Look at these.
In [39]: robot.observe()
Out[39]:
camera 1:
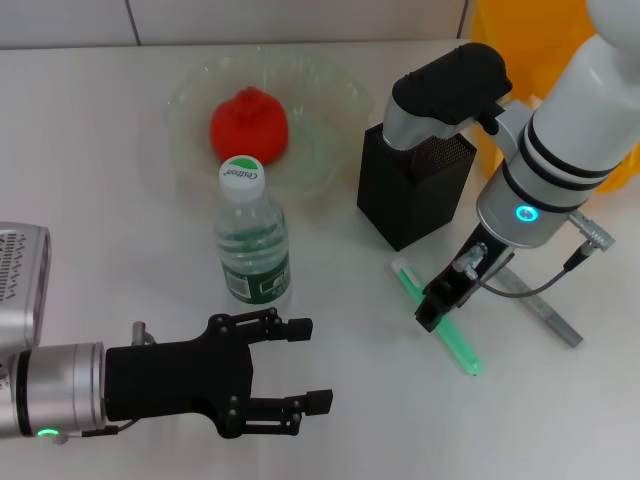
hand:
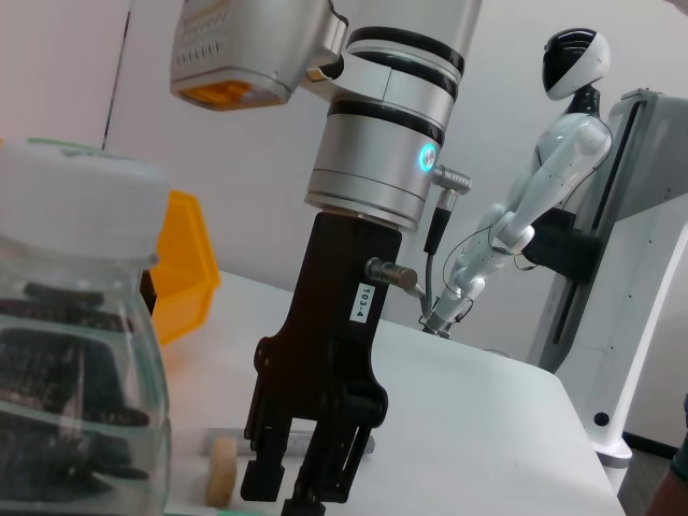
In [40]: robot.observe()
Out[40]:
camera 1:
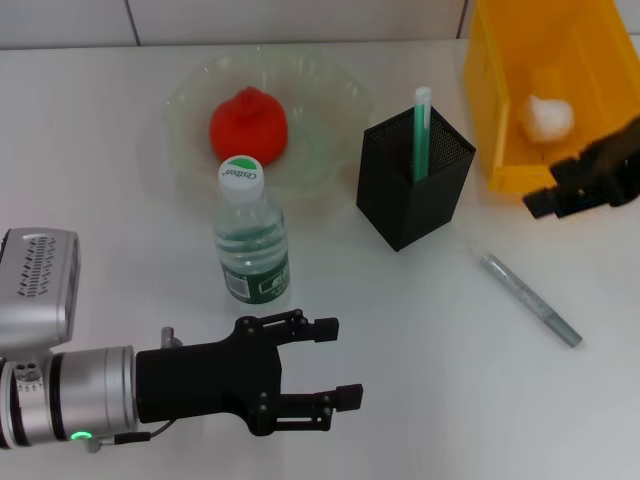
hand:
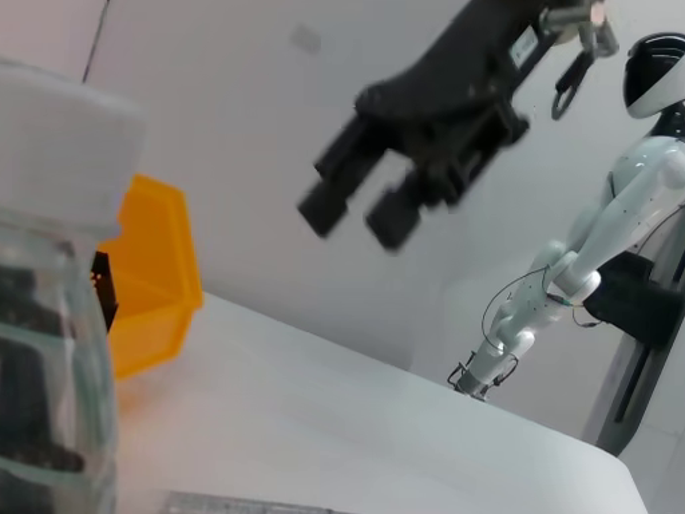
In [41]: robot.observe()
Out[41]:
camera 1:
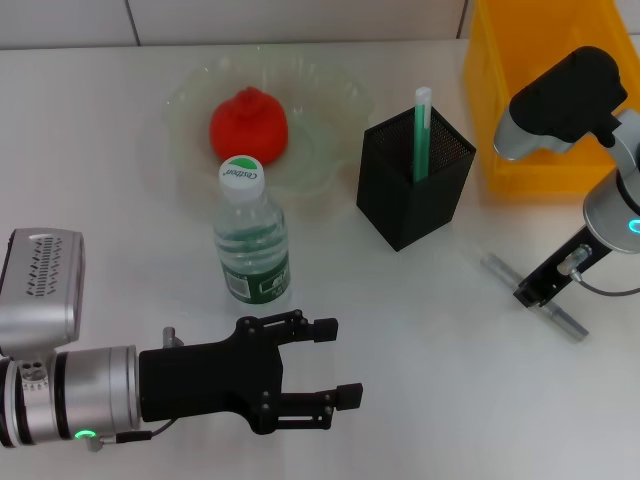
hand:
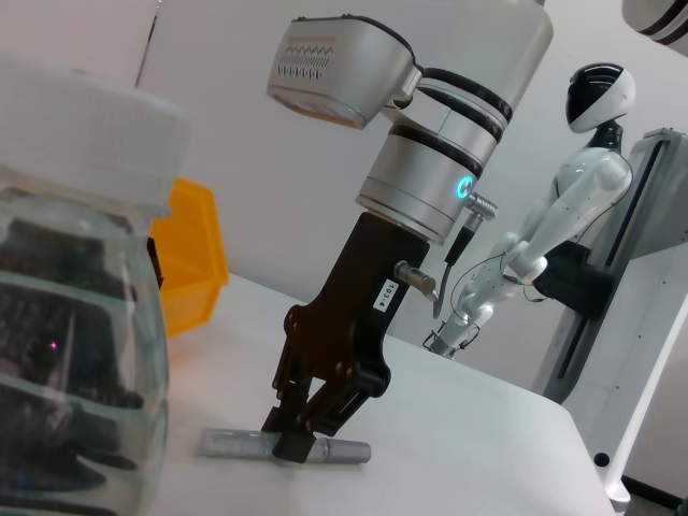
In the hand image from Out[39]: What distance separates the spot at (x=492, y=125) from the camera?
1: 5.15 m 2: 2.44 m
2
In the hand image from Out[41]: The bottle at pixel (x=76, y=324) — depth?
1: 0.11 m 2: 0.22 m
1
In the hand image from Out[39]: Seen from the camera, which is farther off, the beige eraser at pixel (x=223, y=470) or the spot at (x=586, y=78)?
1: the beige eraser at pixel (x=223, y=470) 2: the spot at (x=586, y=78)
2
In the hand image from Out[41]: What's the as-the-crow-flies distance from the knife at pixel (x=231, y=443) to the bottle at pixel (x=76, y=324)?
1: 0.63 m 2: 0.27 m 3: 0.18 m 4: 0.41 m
2
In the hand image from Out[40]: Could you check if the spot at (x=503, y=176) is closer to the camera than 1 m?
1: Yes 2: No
2
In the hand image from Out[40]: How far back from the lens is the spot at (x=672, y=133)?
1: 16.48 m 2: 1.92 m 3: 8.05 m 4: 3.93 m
2
